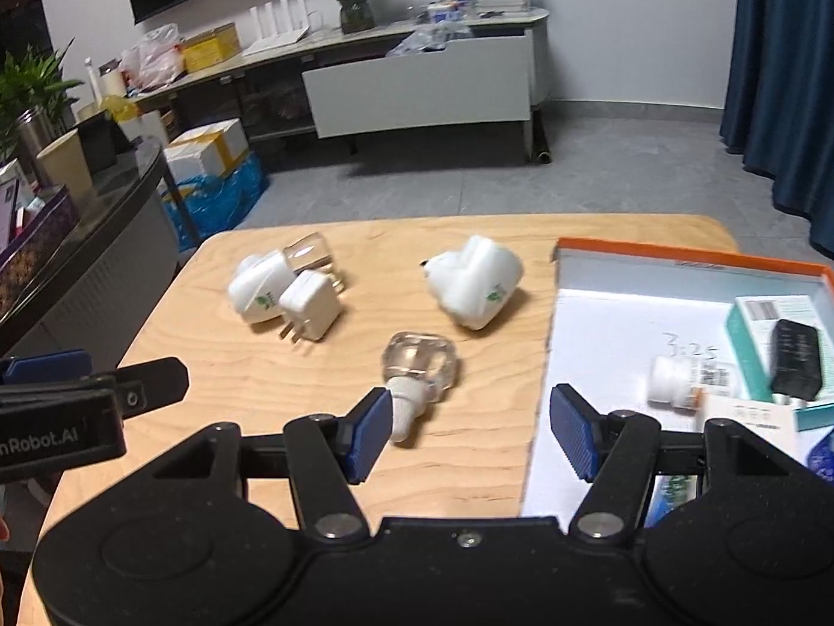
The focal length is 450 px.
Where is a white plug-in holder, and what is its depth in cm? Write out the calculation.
Position in the image: (474, 280)
Edges: (443, 308), (500, 245)
Size in the image = sqrt((500 - 443)^2 + (308 - 245)^2) = 85 px
Actual size: about 5.6 cm
Distance = focal length * actual size / size in the image = 450 * 5.6 / 85 = 29.6 cm
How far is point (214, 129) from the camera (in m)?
1.112
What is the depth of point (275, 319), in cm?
33.9
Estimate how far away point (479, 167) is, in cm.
125.3
